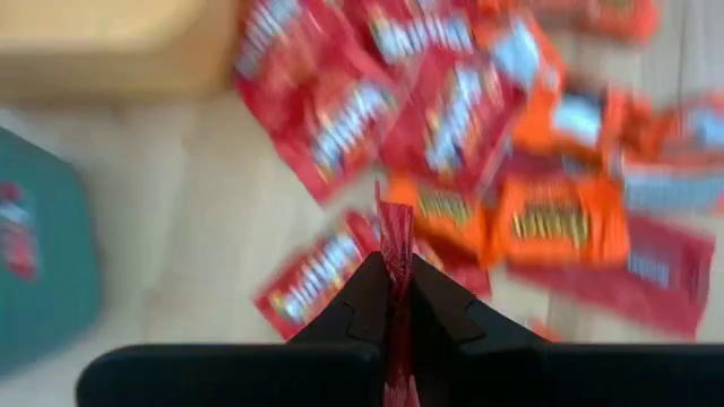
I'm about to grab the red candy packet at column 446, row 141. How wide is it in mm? About 62 millimetres.
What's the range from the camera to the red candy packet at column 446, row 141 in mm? About 210 millimetres.
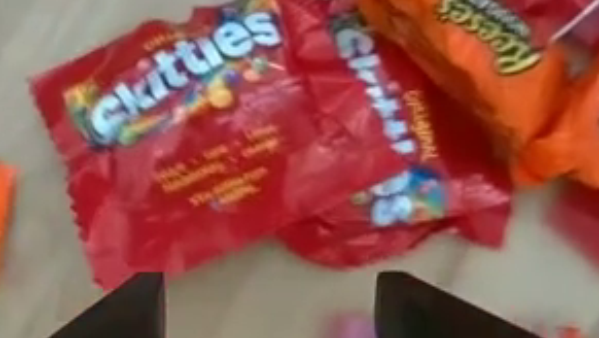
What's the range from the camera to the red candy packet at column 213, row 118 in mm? About 172 millimetres.
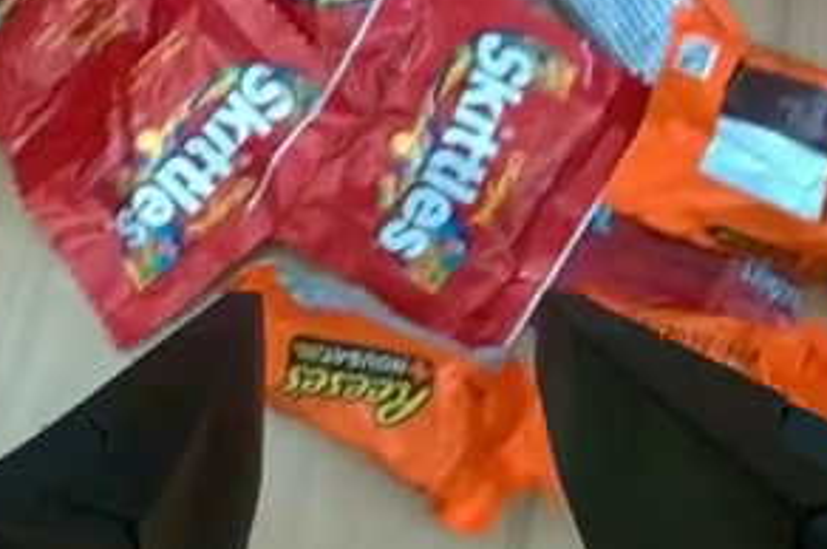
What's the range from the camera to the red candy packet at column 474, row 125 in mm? About 213 millimetres.
